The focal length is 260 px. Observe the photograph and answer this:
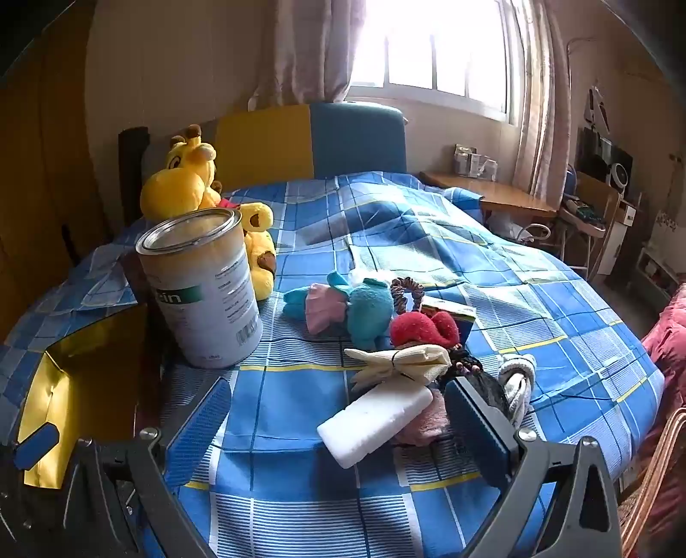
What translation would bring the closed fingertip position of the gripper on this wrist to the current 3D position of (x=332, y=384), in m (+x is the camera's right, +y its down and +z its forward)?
(-0.006, 0.058, 0.156)

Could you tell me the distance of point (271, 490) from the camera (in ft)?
0.598

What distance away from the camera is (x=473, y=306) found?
387 millimetres

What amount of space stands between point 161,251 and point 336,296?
21.6 centimetres

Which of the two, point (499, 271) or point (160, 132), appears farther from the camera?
point (160, 132)

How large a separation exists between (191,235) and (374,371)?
0.777ft

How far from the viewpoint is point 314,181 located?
0.867m

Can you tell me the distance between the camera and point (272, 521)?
15.7 cm

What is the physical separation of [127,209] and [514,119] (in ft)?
7.200

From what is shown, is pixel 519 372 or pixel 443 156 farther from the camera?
pixel 443 156

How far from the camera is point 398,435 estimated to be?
22.1 centimetres

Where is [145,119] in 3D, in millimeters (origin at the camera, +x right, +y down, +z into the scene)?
(-940, -880, 801)

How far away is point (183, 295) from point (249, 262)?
15.4 cm

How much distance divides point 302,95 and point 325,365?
110.8 centimetres

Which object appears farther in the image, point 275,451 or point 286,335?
point 286,335

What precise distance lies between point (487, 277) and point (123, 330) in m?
0.620

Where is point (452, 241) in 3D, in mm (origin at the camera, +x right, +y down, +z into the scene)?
(255, -129, 537)

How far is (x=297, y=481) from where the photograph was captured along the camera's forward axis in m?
0.191

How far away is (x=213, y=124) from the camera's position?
787 mm

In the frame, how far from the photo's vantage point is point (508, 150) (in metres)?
1.146

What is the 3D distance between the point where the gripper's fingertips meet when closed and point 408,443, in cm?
14.7

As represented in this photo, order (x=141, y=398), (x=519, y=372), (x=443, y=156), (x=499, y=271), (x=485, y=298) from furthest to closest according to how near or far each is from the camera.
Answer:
1. (x=443, y=156)
2. (x=499, y=271)
3. (x=485, y=298)
4. (x=519, y=372)
5. (x=141, y=398)

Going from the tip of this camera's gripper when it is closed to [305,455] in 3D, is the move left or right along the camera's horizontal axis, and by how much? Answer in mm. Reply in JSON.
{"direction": "left", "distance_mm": 31}

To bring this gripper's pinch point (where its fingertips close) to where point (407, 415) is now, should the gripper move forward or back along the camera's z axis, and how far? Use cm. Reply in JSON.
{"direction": "forward", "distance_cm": 6.8}

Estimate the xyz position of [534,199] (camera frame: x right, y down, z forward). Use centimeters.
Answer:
(98.8, -49.9, 97.7)

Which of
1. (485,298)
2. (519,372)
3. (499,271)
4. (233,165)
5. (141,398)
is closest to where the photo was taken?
(141,398)

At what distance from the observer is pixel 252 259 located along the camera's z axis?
375mm
